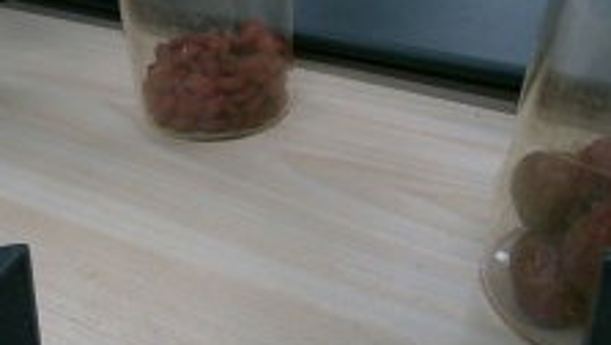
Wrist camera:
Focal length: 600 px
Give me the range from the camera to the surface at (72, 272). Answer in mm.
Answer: 175 mm
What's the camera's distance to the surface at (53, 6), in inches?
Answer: 14.0 in
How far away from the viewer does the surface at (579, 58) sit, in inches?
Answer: 4.9 in
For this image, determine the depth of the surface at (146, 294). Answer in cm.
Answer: 16.8 cm
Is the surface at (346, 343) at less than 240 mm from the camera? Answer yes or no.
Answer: Yes
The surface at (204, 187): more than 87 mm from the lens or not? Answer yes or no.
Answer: Yes
